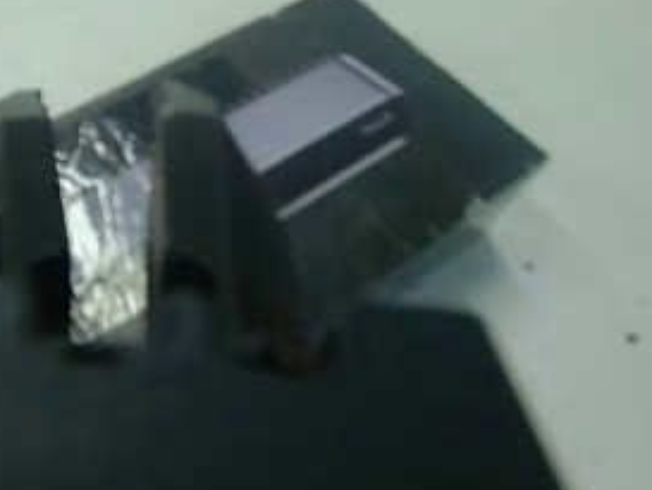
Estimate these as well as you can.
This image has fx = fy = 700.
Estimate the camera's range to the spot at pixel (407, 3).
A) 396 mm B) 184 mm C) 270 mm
B
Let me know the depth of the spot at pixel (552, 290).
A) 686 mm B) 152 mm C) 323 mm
B
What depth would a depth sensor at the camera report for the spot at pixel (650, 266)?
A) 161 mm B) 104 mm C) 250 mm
A
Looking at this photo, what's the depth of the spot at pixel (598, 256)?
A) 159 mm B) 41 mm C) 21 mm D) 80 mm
A
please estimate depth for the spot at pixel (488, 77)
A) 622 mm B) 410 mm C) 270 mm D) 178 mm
D
